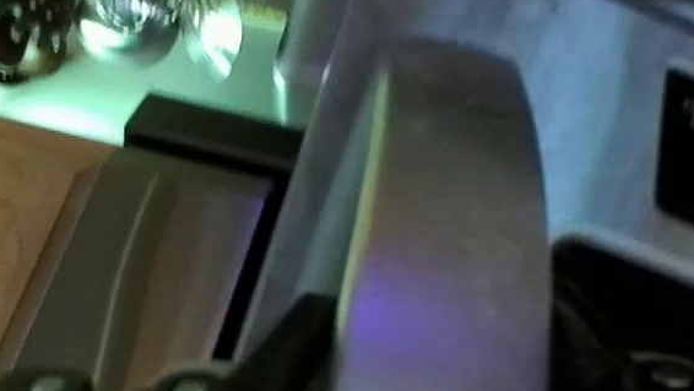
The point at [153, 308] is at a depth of 34.4 cm.
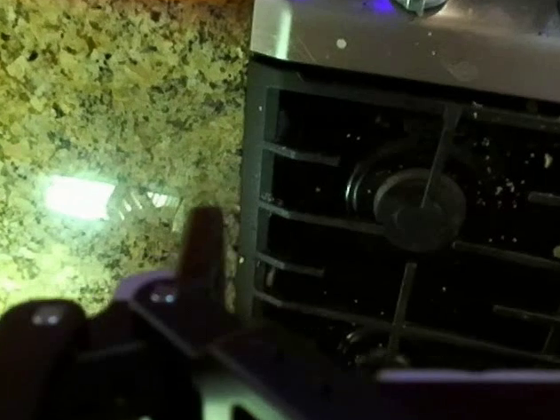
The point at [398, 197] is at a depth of 57.4 cm.
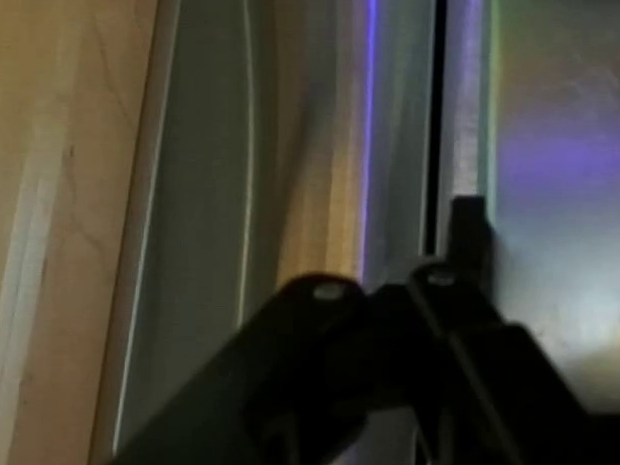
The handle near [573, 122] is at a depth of 15.9 cm.
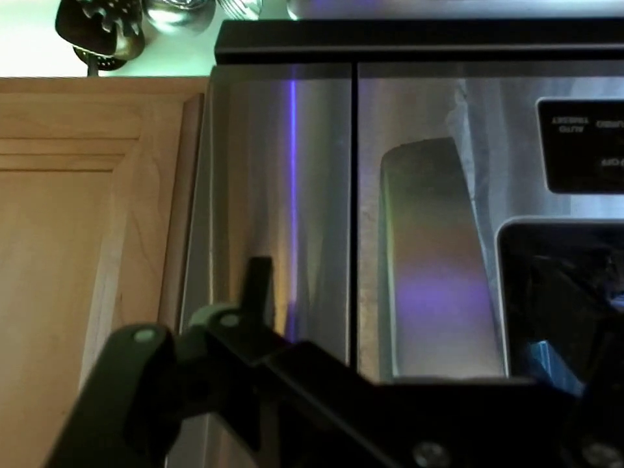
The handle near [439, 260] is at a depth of 19.8 cm.
